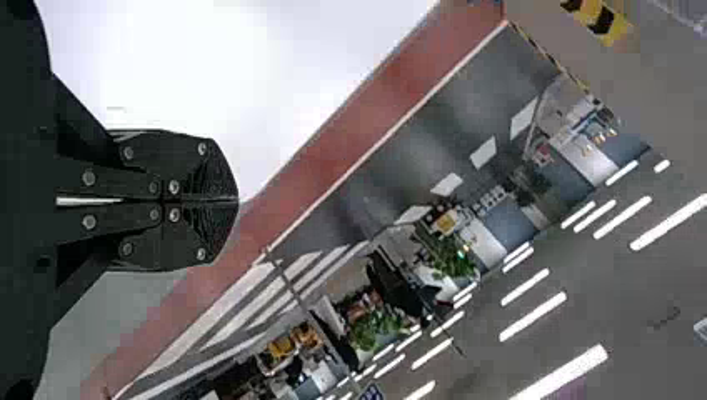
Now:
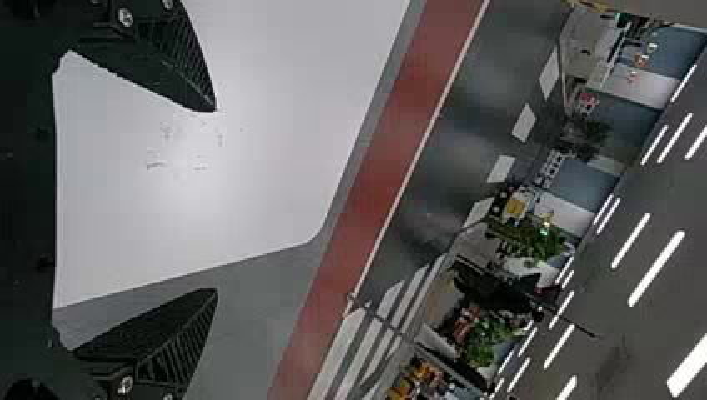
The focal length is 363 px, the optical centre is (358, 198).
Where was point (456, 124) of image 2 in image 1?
[425, 131]
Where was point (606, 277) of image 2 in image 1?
[493, 310]
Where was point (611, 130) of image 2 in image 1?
[551, 187]
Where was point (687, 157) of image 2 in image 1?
[596, 236]
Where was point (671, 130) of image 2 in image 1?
[594, 207]
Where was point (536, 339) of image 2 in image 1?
[416, 341]
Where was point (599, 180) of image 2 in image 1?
[524, 227]
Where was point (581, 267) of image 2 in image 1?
[478, 294]
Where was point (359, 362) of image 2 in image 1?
[251, 310]
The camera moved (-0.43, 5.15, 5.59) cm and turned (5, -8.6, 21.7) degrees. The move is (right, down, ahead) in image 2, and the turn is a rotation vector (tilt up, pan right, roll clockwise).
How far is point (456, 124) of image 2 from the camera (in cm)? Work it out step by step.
In image 1: (425, 131)
Lens distortion: small
With the camera's turn undone = (425, 131) rotated by (-5, 8.6, -21.7) degrees = (456, 130)
Parallax in y = 130 - 124 = 6 px, too small to triangulate
Estimated depth: about 356.2 cm
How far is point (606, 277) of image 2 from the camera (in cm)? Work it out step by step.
In image 1: (493, 310)
Lens distortion: small
With the camera's turn undone = (493, 310) rotated by (-5, 8.6, -21.7) degrees = (605, 280)
Parallax in y = 280 - 277 = 3 px, too small to triangulate
Estimated depth: about 733.0 cm
